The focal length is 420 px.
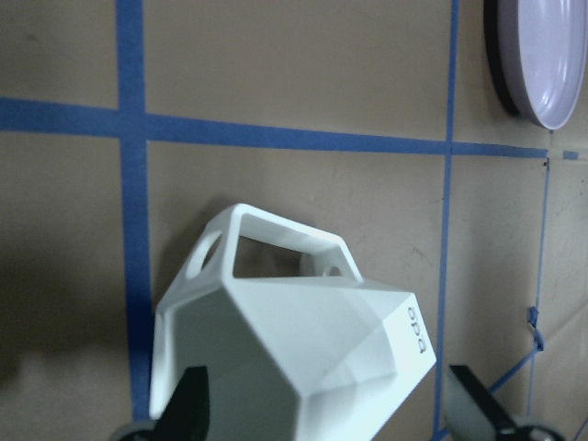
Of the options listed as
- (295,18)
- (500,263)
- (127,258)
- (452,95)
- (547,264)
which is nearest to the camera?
(127,258)

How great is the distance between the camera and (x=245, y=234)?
19.7 centimetres

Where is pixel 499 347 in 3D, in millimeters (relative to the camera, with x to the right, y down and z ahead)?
(225, 143, 474)

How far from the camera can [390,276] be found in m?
0.296

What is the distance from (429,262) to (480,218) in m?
0.099

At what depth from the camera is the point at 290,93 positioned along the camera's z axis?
8.30 inches

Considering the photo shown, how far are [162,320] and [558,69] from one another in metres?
0.500

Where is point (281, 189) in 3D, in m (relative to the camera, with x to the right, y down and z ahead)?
(-0.008, -0.015, 0.212)

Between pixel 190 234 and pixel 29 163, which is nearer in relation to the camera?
pixel 29 163

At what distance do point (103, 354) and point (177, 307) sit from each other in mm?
33

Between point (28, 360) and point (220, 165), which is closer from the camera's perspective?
point (28, 360)

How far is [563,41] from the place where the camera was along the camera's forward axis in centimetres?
47.1

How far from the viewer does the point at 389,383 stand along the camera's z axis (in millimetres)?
168

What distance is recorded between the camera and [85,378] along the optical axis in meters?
0.153

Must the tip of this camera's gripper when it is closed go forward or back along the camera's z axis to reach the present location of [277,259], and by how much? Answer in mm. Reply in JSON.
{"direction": "forward", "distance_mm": 56}

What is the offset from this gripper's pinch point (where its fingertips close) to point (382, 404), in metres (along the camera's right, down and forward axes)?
(0.021, 0.013, 0.003)

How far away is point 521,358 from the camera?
53.6 cm

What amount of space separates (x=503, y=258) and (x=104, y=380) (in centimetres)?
41.8

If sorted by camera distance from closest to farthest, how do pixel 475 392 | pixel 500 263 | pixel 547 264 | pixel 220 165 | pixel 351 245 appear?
pixel 475 392, pixel 220 165, pixel 351 245, pixel 500 263, pixel 547 264

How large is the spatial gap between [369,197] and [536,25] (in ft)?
1.079

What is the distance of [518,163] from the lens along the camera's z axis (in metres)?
0.463

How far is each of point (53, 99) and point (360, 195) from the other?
17.3 centimetres

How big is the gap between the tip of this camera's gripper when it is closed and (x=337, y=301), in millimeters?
27

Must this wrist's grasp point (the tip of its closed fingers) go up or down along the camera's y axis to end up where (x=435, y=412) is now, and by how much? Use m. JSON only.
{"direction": "down", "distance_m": 0.110}

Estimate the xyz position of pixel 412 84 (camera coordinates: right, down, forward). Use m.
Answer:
(0.078, -0.092, 0.291)

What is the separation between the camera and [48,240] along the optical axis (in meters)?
0.139

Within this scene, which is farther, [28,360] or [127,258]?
[127,258]
